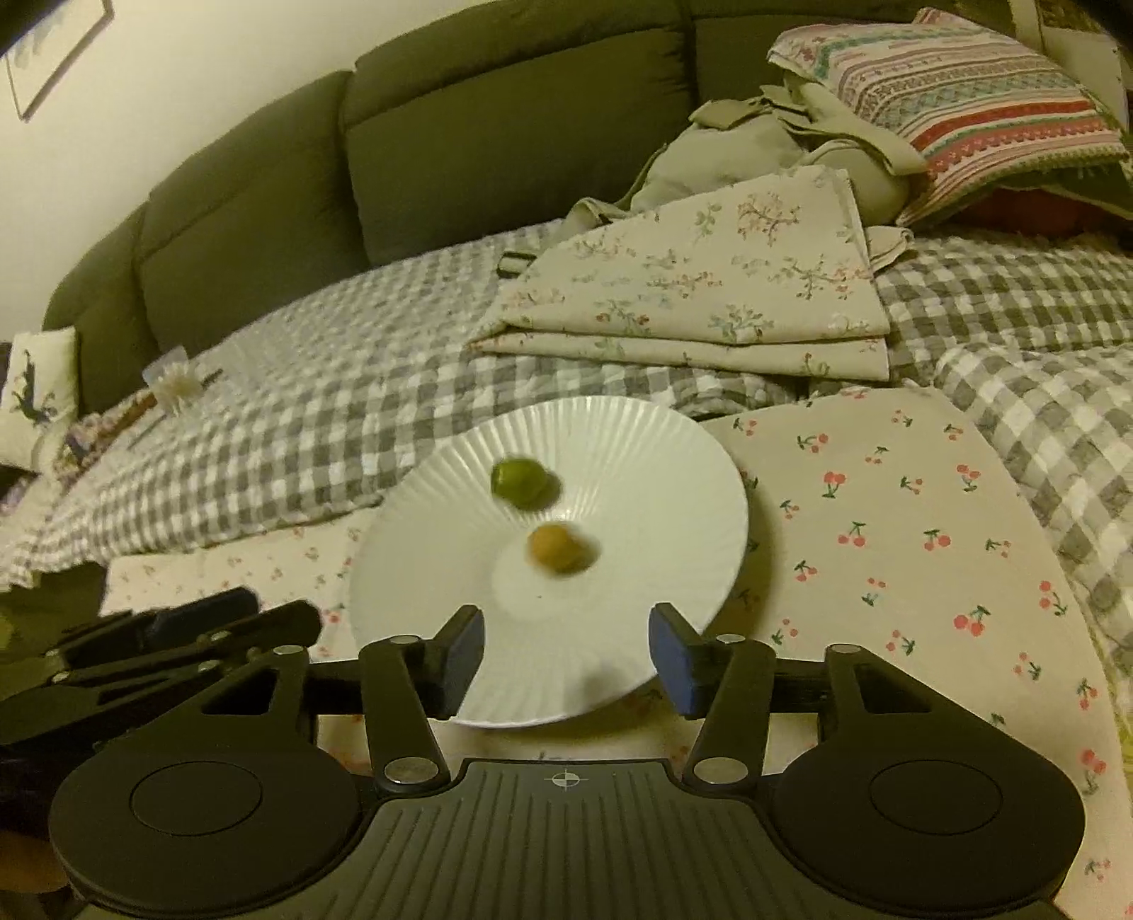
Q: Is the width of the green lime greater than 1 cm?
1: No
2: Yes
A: 2
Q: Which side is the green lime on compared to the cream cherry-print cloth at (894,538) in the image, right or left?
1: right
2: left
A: 2
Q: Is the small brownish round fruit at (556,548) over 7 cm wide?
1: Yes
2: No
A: 2
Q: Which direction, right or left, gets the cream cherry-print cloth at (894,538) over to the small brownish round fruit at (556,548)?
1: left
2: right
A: 1
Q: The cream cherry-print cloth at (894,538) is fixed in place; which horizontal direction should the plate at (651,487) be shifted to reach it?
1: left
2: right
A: 2
